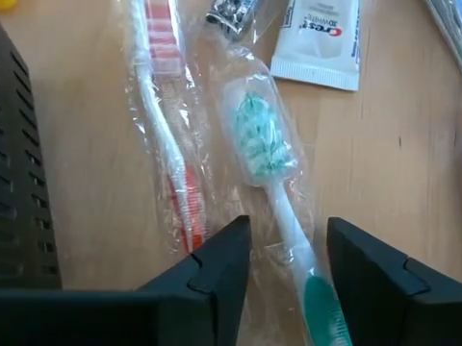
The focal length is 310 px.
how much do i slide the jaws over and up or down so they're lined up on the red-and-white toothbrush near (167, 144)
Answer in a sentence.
You'd go 4.4 centimeters to the left and 2.7 centimeters up.
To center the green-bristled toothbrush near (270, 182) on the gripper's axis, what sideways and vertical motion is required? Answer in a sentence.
The move is 0.6 centimeters to the left and 1.7 centimeters up.
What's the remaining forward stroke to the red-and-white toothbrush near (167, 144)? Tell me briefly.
Estimated 1.5 centimeters.
